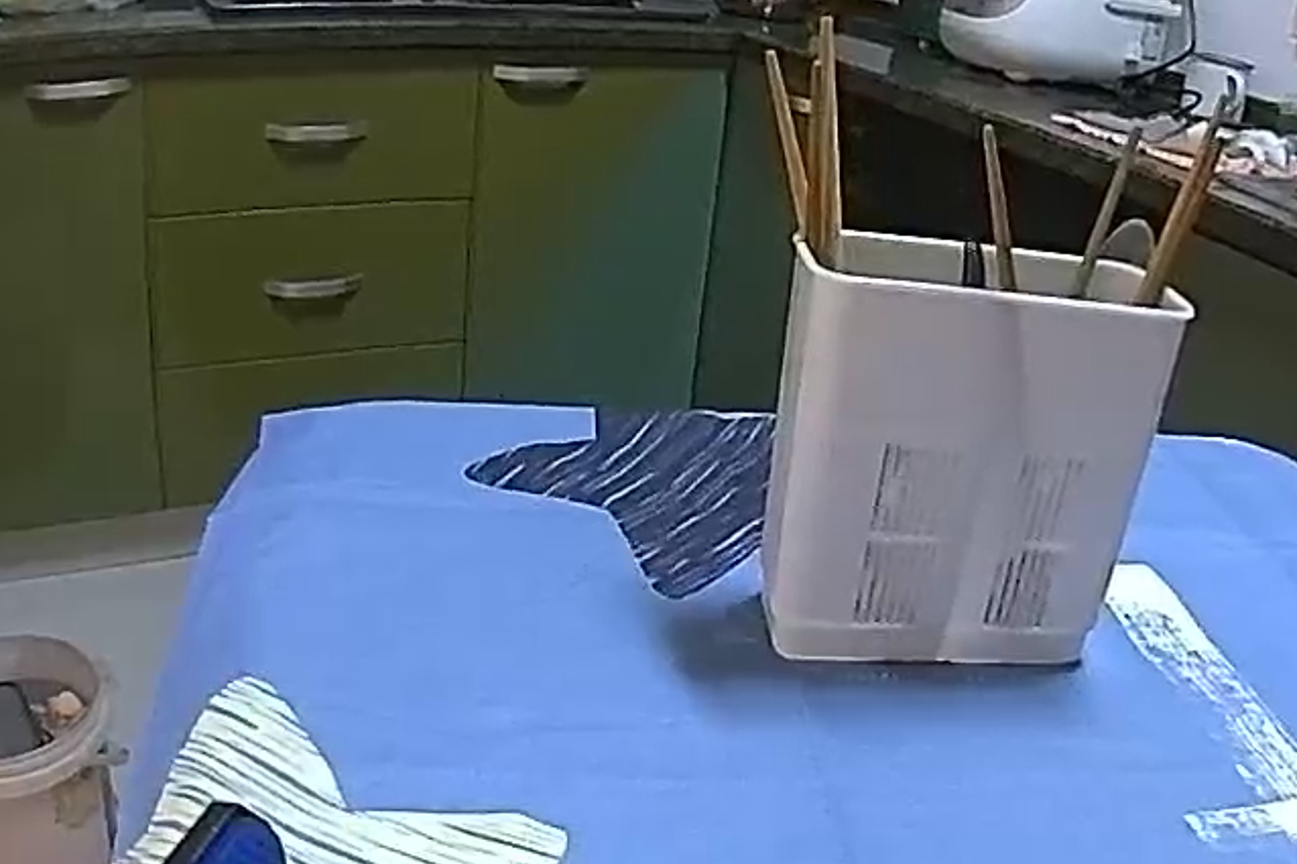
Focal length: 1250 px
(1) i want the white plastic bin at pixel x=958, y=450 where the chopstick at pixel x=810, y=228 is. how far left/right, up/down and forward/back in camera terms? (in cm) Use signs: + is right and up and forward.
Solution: -5.4, 8.2, 0.3
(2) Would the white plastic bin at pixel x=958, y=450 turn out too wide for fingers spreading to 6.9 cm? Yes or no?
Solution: yes
